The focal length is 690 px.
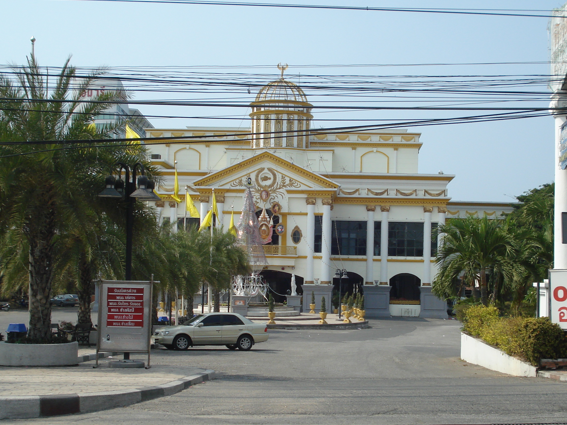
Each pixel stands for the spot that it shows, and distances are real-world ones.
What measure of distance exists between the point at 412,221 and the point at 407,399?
51.2m

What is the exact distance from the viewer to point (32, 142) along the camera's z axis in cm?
1496

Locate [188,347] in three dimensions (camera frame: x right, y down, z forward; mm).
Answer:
(-3439, 4921, 25145)

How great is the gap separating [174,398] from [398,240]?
51495mm

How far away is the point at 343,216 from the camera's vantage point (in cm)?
6213

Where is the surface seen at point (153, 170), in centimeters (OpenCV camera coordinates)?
(-336, -109, 1817)

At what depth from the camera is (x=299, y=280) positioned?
2423 inches

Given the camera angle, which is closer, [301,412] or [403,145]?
[301,412]

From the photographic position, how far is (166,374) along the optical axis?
45.5ft

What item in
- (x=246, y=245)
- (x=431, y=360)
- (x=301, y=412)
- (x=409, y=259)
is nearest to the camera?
(x=301, y=412)

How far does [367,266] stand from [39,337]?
4771cm

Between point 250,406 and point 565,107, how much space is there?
10602mm

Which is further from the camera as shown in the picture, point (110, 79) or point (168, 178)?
point (168, 178)

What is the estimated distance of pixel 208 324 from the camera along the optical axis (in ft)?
82.1

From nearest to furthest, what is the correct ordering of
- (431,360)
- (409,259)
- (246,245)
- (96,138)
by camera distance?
(96,138) < (431,360) < (246,245) < (409,259)

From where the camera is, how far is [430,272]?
60541 mm

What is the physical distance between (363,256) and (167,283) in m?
35.2

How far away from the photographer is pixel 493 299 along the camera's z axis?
82.6 feet

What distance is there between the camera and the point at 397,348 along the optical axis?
26.6 meters

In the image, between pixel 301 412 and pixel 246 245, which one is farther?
pixel 246 245

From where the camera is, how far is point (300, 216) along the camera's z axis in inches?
2374

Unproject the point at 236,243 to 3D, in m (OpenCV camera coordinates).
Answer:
(-2.91, 1.95, 43.38)

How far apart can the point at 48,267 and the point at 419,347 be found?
16.4 metres
